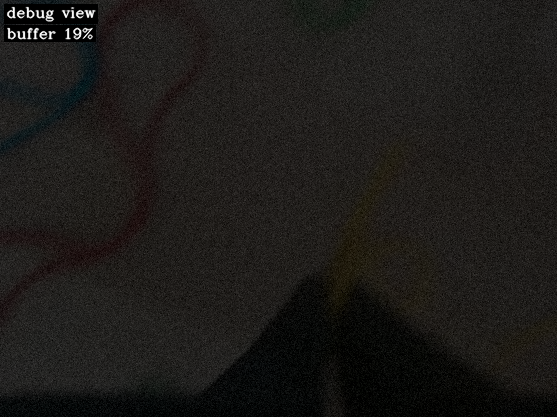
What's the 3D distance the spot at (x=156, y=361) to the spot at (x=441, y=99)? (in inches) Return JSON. {"answer_in": 5.4}
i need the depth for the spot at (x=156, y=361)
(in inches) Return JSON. {"answer_in": 6.7}
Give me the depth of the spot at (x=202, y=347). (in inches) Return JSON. {"answer_in": 6.7}
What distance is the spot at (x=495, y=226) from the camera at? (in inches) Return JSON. {"answer_in": 6.9}
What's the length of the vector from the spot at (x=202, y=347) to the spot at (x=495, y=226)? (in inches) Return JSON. {"answer_in": 4.7}
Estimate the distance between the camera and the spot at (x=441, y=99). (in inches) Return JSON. {"answer_in": 6.4}
